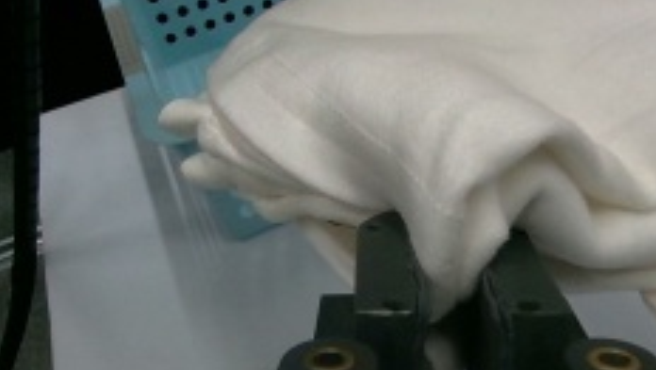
the spot at pixel (371, 173) distance from viewpoint	10.7 cm.
nearest pick (the spot at pixel (60, 247), the spot at pixel (453, 83))	The spot at pixel (453, 83).
measured depth of the spot at pixel (329, 103)	11.1 cm.
larger camera distance the spot at pixel (346, 83) or the spot at pixel (496, 125)	The spot at pixel (346, 83).
the spot at pixel (470, 190) distance from viewpoint	8.8 cm.
range the spot at pixel (60, 247) to the spot at pixel (346, 83)	30.3 cm.
straight-line distance the spot at pixel (496, 125) to the spot at pixel (329, 103)	3.4 cm.
